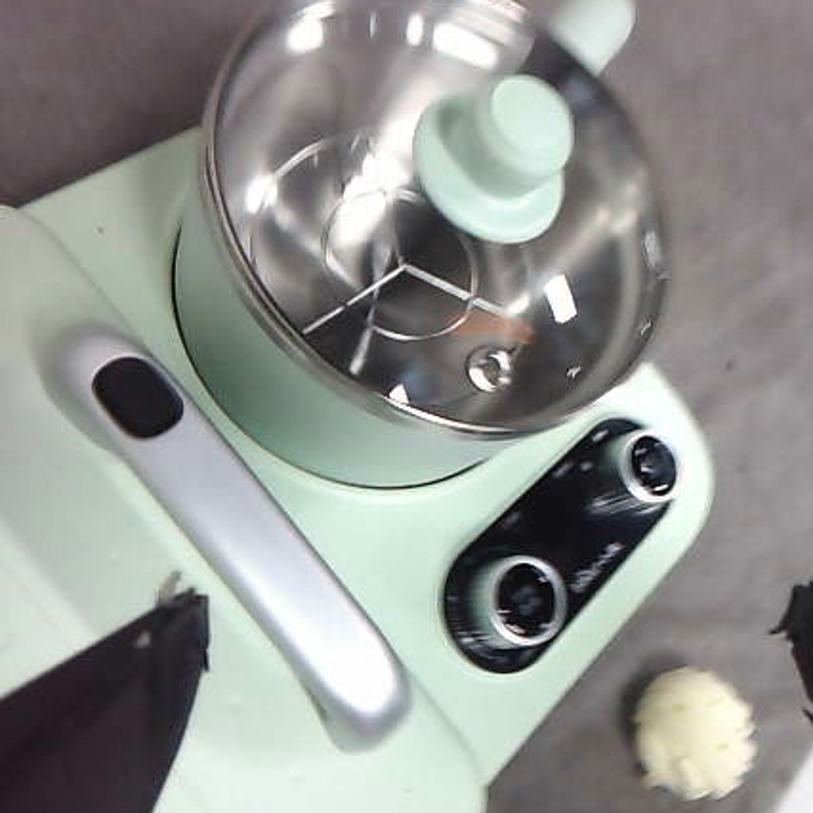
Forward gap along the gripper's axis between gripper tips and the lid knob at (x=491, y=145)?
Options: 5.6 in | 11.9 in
5.6 in
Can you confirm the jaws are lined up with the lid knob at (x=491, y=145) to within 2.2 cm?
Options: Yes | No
No
